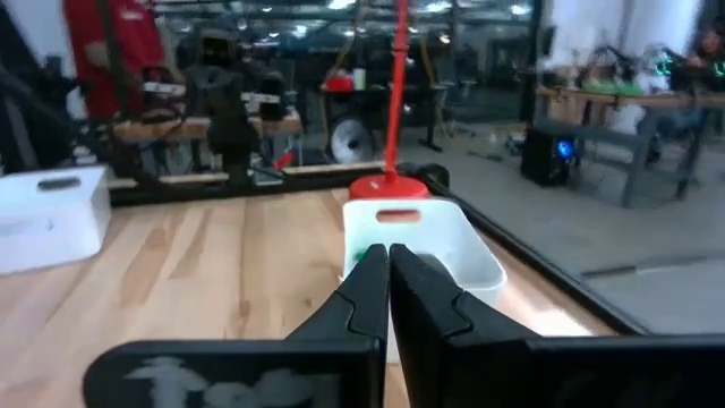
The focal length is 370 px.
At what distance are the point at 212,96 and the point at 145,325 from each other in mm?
273

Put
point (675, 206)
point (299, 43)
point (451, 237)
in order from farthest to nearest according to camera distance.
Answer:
point (299, 43) > point (675, 206) > point (451, 237)

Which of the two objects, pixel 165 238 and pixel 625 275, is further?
pixel 625 275

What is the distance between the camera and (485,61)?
4.794 meters

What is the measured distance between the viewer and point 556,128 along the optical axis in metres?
3.434

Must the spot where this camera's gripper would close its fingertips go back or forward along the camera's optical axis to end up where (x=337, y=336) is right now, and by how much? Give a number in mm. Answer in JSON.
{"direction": "back", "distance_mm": 51}

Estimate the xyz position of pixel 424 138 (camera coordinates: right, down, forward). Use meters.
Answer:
(0.914, -0.922, 5.218)

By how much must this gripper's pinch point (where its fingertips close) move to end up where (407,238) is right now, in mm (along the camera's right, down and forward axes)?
(51, 26, 366)

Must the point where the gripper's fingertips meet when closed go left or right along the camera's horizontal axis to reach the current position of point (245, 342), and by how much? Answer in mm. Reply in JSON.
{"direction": "left", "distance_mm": 22}

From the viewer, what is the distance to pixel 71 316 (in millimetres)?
375

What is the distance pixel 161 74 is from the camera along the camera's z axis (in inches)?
20.28

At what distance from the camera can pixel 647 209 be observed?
296.3 centimetres

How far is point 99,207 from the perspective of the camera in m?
0.546

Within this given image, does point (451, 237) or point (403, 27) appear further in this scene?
point (403, 27)

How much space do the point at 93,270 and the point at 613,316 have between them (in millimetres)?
590

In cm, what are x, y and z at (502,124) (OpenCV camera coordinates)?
(194.9, -109.0, 501.2)

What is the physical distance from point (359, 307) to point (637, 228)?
325.5 centimetres

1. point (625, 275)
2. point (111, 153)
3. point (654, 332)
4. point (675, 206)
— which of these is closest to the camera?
point (654, 332)

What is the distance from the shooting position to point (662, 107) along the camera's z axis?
2923 mm

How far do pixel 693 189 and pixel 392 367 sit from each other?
4.299 metres

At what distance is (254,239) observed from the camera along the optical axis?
0.540 m

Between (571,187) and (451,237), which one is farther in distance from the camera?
(571,187)

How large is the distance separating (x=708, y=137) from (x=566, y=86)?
4.152ft

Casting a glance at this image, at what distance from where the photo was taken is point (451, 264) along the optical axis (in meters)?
0.453

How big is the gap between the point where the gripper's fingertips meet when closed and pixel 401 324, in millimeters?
23

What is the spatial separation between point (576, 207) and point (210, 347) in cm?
344.0

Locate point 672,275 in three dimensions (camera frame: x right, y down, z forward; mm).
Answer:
(1755, 404, 2043)
